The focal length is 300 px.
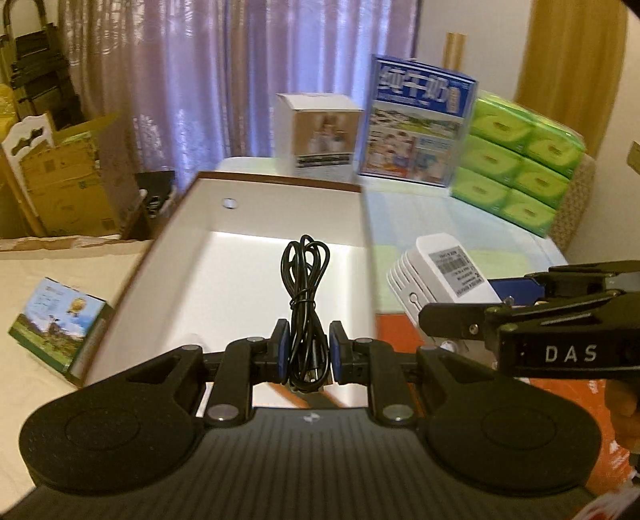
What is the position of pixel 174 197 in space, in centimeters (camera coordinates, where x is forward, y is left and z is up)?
(154.7, 78.0, 32.1)

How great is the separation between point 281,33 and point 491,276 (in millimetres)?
1329

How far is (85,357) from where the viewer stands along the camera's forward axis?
46.8 centimetres

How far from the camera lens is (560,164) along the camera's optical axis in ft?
1.442

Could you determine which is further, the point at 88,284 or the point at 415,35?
the point at 415,35

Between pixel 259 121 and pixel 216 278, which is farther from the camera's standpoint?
pixel 259 121

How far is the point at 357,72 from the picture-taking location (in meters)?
1.240

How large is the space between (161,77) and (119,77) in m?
0.258

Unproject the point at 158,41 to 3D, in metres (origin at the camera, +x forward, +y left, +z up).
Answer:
(1.041, 0.756, 1.050)

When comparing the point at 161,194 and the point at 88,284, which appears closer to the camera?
the point at 88,284

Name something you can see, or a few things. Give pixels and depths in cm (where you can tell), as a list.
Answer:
- open white box (280,207): 44.9 cm
- coiled black cable (305,276)

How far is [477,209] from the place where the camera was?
24.27 inches

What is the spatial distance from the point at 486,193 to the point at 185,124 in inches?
57.61

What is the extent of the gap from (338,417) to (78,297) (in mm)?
730

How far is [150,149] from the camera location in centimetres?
146.3

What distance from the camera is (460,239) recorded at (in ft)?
1.745

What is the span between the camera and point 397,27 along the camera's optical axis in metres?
1.085

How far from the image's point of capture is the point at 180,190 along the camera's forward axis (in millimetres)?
1642
